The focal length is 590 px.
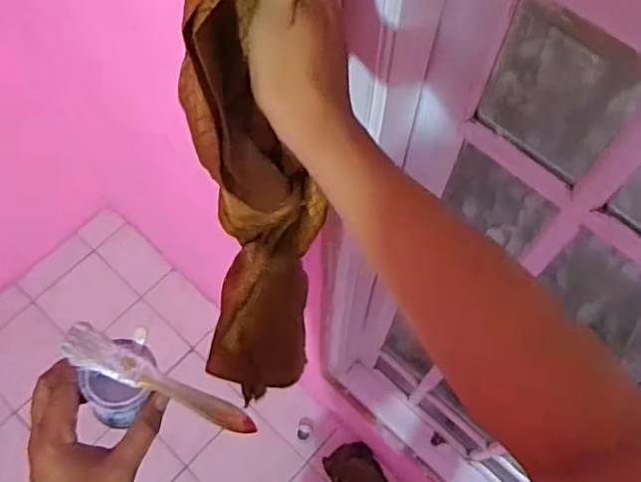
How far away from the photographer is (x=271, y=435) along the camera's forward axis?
2.168 m

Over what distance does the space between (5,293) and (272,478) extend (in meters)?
1.331

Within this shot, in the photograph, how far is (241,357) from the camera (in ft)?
2.362

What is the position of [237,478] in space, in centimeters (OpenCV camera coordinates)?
(-30.1, 86.0, 215.2)

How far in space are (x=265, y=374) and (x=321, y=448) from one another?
1.529m

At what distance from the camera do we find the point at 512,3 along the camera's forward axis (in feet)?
1.551

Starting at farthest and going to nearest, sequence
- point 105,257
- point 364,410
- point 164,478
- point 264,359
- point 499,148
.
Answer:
point 105,257
point 164,478
point 364,410
point 264,359
point 499,148

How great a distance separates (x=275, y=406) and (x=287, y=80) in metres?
1.961

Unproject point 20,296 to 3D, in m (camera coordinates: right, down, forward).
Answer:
(-1.236, 0.228, 2.446)

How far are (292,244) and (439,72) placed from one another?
23.3 centimetres

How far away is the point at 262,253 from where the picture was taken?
640mm

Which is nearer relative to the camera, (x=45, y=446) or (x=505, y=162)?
(x=45, y=446)

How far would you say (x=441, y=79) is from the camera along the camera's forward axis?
1.953 feet

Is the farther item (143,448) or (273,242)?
(273,242)

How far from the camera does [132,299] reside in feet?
8.181

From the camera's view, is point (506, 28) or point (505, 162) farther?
point (505, 162)

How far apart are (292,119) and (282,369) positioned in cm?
44.0

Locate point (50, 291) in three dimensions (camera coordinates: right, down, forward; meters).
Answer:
(-1.119, 0.208, 2.460)

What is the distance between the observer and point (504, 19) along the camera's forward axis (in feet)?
1.604

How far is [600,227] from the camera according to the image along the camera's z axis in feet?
1.891

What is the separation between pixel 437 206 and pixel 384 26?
0.663 ft

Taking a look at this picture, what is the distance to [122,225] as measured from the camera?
250.8 cm

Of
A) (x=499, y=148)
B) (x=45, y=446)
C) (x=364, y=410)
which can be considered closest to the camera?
(x=45, y=446)
